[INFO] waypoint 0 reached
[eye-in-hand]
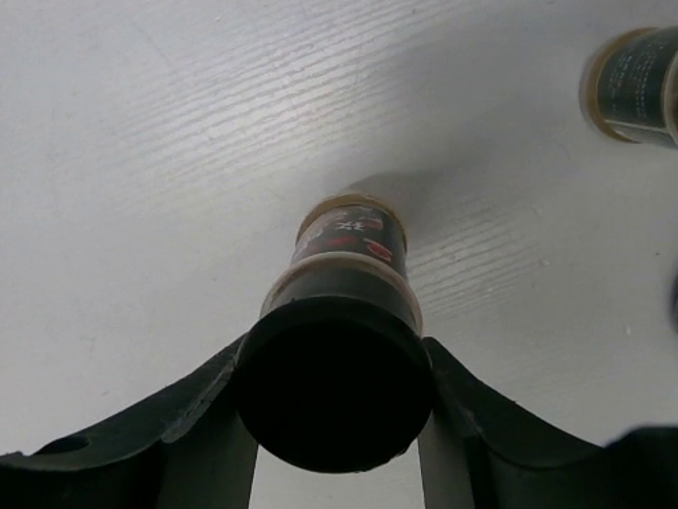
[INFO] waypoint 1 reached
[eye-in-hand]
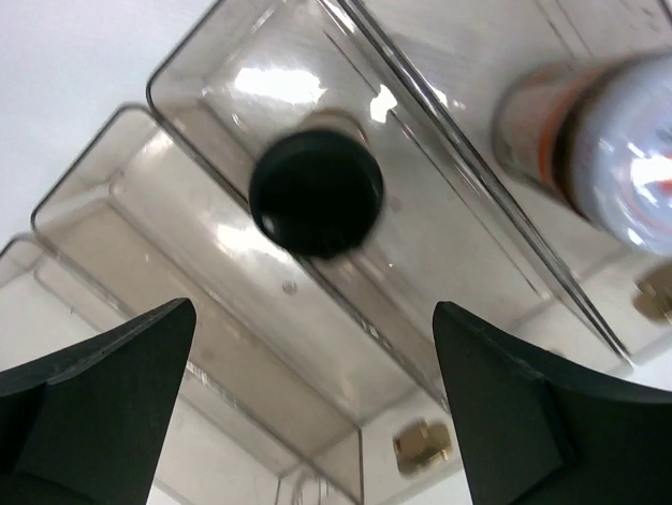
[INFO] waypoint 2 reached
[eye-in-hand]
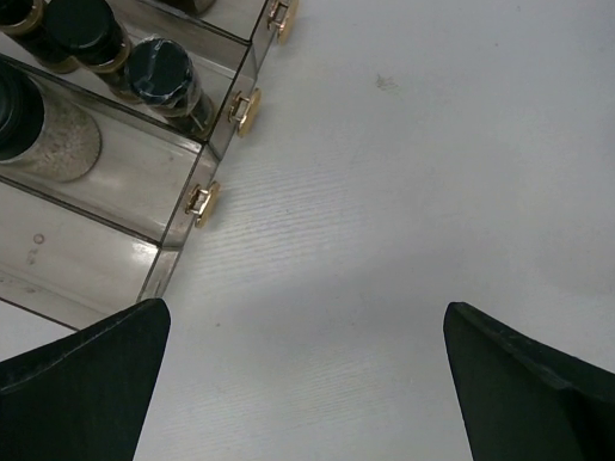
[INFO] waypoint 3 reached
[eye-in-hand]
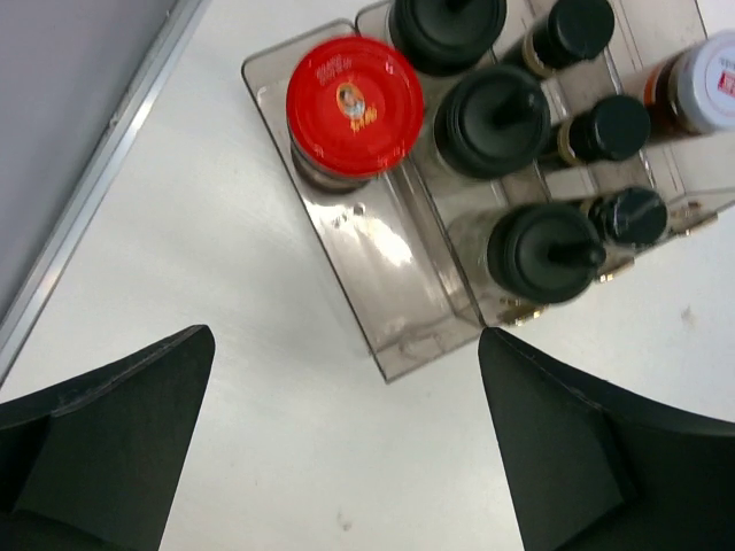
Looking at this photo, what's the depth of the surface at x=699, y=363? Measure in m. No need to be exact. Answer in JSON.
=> {"estimate_m": 0.41}
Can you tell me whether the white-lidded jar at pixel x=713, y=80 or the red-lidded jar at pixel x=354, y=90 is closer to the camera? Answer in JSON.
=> {"estimate": "red-lidded jar"}
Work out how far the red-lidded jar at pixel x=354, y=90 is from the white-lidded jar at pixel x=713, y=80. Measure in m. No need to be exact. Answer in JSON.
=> {"estimate_m": 0.24}
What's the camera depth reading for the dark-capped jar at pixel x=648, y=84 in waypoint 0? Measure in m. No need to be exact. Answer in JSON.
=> {"estimate_m": 0.15}
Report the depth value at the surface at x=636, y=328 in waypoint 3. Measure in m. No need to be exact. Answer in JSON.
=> {"estimate_m": 0.40}
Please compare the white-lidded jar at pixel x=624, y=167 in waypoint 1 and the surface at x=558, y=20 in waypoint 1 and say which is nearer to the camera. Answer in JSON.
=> {"estimate": "white-lidded jar at pixel x=624, y=167 in waypoint 1"}
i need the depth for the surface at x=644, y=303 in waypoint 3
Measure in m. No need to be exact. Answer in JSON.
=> {"estimate_m": 0.40}
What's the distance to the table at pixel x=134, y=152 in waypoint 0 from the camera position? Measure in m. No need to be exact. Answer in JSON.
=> {"estimate_m": 0.23}
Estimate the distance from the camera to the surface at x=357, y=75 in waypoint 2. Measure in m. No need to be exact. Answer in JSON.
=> {"estimate_m": 0.41}
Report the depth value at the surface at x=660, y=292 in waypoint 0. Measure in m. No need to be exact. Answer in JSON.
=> {"estimate_m": 0.22}
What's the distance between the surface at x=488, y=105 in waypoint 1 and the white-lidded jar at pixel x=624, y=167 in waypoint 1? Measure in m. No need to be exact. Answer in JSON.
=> {"estimate_m": 0.10}
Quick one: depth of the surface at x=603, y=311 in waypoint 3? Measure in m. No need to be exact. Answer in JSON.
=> {"estimate_m": 0.39}
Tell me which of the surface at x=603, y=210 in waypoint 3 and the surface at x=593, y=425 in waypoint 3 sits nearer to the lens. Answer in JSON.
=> {"estimate": "surface at x=593, y=425 in waypoint 3"}
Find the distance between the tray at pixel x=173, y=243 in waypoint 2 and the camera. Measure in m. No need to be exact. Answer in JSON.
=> {"estimate_m": 0.35}
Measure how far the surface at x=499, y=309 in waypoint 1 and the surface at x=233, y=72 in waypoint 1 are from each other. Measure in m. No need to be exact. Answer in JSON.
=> {"estimate_m": 0.20}
